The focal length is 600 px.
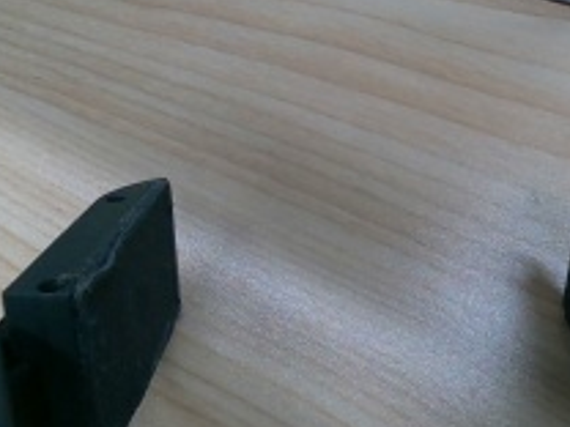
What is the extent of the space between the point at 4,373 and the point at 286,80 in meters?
0.086

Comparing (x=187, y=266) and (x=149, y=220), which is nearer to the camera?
(x=149, y=220)

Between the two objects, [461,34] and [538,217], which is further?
[461,34]

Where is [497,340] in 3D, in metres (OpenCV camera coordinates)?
(0.036, 0.022, 0.099)

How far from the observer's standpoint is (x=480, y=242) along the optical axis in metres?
0.108

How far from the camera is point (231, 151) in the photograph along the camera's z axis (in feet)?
0.393

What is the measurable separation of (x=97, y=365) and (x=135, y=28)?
9.2 cm

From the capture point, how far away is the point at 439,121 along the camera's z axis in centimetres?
12.0

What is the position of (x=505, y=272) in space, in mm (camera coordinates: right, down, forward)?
(40, 11, 105)

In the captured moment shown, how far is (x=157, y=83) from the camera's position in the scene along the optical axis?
0.128 meters

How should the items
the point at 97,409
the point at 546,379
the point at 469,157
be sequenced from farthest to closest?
the point at 469,157, the point at 546,379, the point at 97,409

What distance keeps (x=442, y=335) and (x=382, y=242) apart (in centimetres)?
2.0

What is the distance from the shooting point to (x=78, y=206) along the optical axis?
0.116m

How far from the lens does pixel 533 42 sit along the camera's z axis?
12.9cm

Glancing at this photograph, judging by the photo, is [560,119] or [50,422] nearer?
[50,422]

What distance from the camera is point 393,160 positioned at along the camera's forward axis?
11.7cm

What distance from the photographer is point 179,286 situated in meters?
0.108

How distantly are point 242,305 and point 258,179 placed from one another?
25 millimetres

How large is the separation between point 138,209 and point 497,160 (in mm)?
71

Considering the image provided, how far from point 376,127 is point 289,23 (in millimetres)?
34

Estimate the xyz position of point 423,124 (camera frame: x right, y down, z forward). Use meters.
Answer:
(0.028, -0.018, 0.120)

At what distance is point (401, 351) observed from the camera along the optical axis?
0.326 feet

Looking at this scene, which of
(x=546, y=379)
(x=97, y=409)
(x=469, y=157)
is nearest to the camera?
(x=97, y=409)
